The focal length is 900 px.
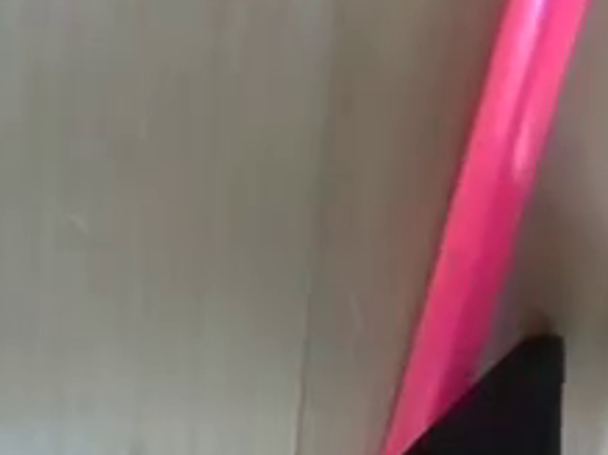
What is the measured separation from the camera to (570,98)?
0.090 metres

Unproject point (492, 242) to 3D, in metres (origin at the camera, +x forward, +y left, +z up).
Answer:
(0.094, -0.020, -0.002)

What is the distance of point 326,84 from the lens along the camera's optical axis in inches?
3.81

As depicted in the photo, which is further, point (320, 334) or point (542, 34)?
point (320, 334)

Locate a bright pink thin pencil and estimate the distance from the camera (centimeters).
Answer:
[528, 106], 8.9 centimeters

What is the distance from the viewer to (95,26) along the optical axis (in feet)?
0.304

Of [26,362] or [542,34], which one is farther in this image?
[26,362]

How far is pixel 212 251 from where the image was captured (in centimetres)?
10.3

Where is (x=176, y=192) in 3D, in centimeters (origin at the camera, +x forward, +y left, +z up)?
(10.0, 1.3, 0.4)

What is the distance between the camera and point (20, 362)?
0.107 meters

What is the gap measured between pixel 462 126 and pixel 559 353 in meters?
0.027

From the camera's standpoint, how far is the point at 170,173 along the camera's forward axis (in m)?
0.099

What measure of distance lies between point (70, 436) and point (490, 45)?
0.213ft

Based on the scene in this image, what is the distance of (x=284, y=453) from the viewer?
0.115 m

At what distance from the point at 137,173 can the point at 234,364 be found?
25 mm

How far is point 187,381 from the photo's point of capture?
4.32 inches
